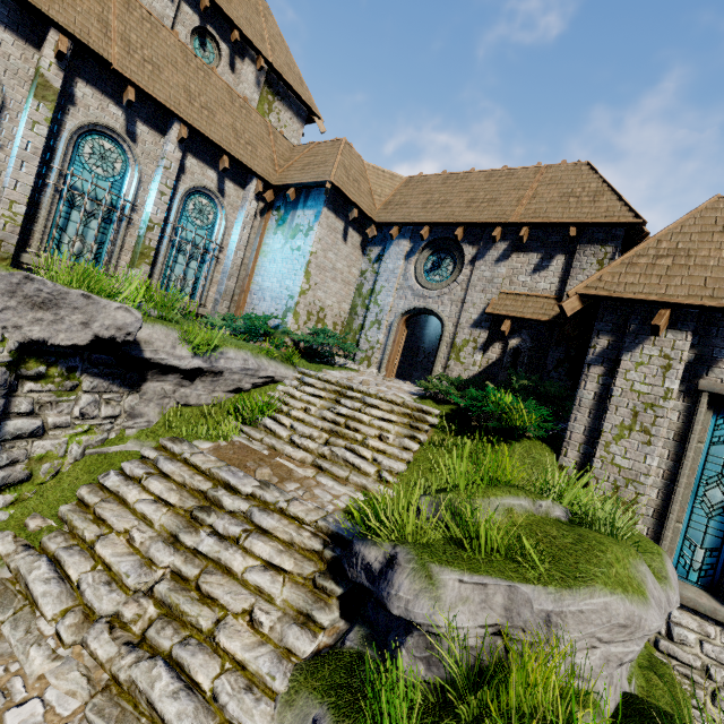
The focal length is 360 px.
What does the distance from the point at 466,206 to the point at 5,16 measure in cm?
1303

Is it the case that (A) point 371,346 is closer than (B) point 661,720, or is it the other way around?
(B) point 661,720

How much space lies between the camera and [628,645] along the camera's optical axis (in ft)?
11.5

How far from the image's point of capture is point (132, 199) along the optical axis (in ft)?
35.1

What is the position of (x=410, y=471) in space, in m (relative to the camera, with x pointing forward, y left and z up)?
(7.68, -1.02, -2.32)

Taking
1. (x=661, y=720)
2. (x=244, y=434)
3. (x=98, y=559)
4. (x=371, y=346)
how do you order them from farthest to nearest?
(x=371, y=346) → (x=244, y=434) → (x=98, y=559) → (x=661, y=720)

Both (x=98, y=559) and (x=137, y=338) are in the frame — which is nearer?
(x=98, y=559)

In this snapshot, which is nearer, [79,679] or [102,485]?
[79,679]

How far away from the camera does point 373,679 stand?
3684mm

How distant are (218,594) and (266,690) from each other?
1.23m

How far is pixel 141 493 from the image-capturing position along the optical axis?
6168 mm

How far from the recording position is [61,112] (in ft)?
30.0

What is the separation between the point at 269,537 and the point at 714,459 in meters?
7.96

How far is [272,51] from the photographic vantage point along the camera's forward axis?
54.2ft

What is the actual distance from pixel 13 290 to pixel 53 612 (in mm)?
4364

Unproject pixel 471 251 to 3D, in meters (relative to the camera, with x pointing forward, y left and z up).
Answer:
(12.69, -3.83, 3.87)

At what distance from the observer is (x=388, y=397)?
9688mm

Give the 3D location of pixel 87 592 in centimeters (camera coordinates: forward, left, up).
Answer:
(462, 350, -294)

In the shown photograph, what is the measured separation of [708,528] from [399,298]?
10.4 m

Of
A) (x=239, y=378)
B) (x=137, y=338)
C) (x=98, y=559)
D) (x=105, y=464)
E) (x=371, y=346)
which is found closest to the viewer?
(x=98, y=559)

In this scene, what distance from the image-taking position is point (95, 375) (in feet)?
22.6

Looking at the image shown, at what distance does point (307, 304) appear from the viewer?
43.8ft

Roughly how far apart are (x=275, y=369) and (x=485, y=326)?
687 centimetres
